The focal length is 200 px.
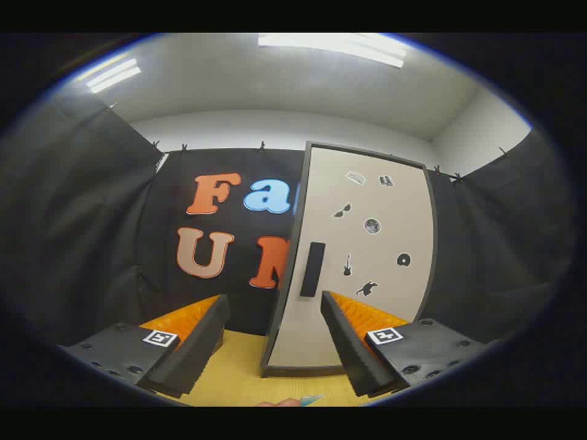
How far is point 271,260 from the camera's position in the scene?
1.07 m

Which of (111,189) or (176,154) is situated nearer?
(111,189)

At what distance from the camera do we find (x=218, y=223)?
1162 mm

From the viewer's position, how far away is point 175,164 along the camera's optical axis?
1.37 metres

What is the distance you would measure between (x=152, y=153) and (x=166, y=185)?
35.9cm

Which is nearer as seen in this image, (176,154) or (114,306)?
(114,306)

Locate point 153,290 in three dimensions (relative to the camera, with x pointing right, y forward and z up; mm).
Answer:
(-919, 1007, -533)

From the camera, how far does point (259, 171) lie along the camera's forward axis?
1.33 meters

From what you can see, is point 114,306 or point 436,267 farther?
point 436,267

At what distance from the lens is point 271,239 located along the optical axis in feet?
3.66

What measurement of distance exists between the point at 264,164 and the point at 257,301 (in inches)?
40.57

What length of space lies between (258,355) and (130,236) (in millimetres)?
1122

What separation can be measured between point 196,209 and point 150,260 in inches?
20.18

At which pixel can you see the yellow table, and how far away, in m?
(239, 373), 0.460 m

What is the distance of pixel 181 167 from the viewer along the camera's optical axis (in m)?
1.36

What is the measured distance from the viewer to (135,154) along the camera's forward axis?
3.373ft

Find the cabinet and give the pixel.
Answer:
(362, 256)

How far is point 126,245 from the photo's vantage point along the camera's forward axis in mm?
939

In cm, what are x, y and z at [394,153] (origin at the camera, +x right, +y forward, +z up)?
(124.0, 208.6, 92.3)
